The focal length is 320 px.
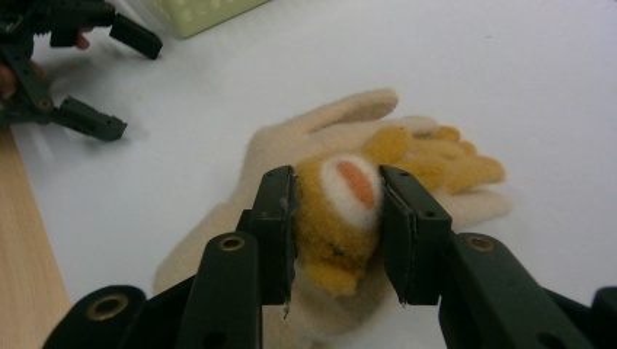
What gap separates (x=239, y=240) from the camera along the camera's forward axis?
7.2 centimetres

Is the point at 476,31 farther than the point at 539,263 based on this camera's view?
Yes

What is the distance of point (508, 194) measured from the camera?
19.8cm

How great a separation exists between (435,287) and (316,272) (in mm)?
33

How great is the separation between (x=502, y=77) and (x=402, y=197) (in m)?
0.232

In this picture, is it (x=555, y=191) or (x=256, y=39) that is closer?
(x=555, y=191)

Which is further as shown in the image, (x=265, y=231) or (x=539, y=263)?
(x=539, y=263)

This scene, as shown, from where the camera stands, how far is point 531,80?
25.2 centimetres

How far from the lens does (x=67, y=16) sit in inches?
9.37

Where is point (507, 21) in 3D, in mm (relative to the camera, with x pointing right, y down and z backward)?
(187, -144, -295)

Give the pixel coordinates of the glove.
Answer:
[291, 153]

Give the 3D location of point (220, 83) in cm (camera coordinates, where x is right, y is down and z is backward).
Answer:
(-7.4, -7.7, -26.9)

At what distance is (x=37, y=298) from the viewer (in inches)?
7.25

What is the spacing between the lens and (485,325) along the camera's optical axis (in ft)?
0.173

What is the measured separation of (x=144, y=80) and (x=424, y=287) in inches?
11.22

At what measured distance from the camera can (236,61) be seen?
0.283m

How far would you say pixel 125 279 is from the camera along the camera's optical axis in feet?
0.611

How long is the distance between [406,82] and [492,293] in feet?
0.756
